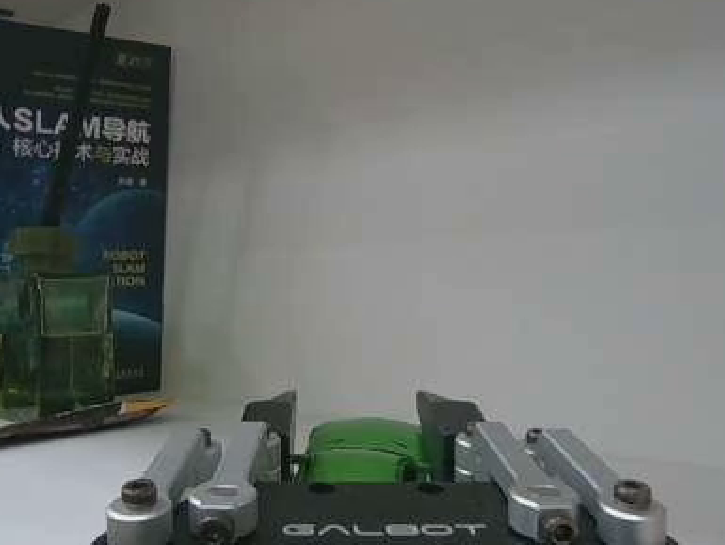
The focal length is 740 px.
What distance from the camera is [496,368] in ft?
1.20

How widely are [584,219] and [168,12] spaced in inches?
14.30

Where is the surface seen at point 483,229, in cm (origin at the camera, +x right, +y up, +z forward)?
(5.9, 2.1, 36.7)

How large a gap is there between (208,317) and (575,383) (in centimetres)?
26.9

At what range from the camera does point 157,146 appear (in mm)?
533

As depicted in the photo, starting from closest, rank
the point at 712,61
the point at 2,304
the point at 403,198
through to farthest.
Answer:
the point at 712,61 → the point at 403,198 → the point at 2,304

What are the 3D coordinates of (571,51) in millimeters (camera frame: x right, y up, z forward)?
(94, 100, 334)

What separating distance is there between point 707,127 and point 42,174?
1.309ft

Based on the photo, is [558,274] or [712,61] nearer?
[712,61]

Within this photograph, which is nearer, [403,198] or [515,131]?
[515,131]

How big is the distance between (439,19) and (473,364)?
0.18 meters

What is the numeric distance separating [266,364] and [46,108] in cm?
22.8

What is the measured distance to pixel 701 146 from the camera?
29.9 centimetres

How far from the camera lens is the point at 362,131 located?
417 millimetres

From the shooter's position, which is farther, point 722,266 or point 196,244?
point 196,244

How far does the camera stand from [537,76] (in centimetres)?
34.6

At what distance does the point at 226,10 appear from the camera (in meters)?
0.49

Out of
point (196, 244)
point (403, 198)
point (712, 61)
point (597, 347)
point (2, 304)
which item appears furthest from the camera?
point (196, 244)

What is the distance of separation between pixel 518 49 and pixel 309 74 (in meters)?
0.14

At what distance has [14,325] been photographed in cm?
43.8

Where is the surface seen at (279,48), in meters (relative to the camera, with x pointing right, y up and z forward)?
(-0.053, 0.142, 0.461)

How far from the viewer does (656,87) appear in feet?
1.02

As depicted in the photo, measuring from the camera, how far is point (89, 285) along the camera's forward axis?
423 millimetres
